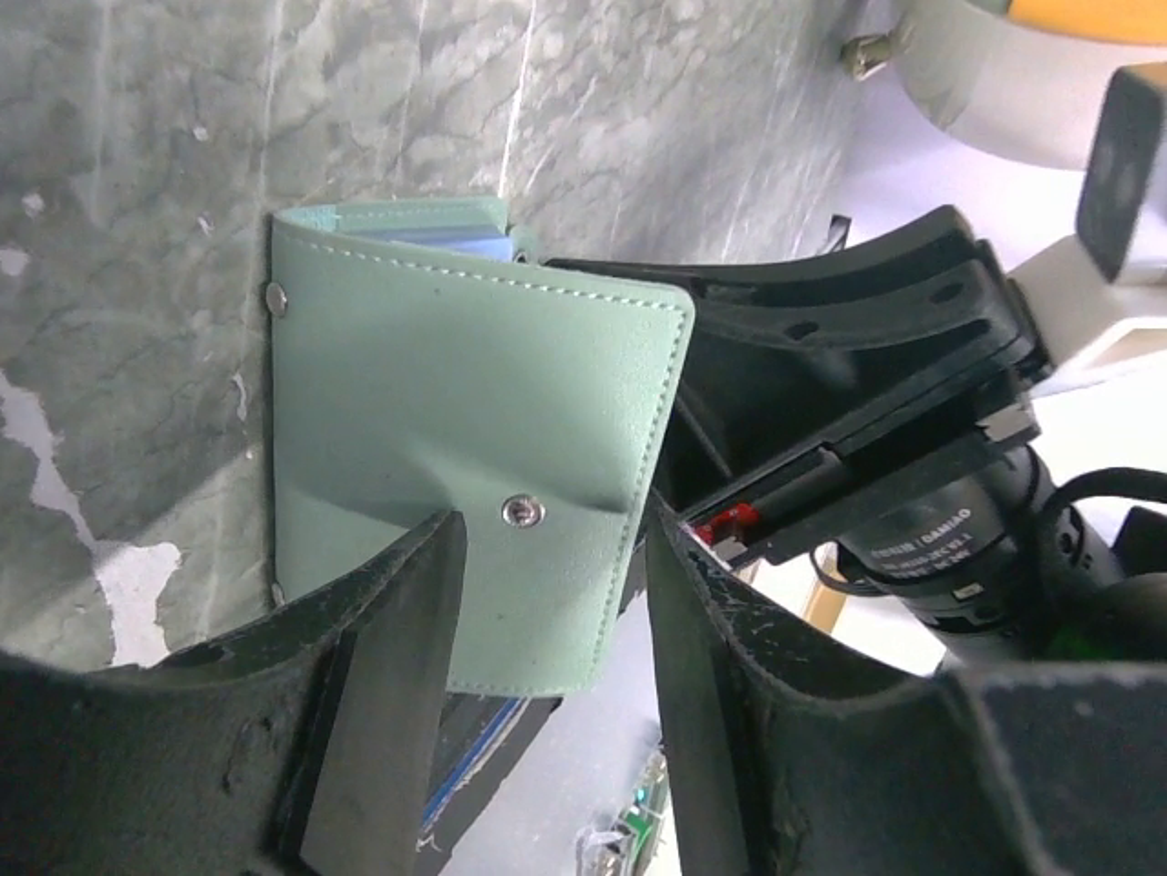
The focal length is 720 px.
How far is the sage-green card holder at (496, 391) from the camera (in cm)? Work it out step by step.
True span ≈ 8.3 cm
Edge pixels: (274, 391), (646, 490)
Span in the image = √((646 - 274)² + (490 - 391)²) = 385 px
Distance = focal length × true span / span in the image = 720 × 8.3 / 385 = 15.5 cm
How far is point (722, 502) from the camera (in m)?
0.198
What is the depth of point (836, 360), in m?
0.173
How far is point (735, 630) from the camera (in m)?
0.086
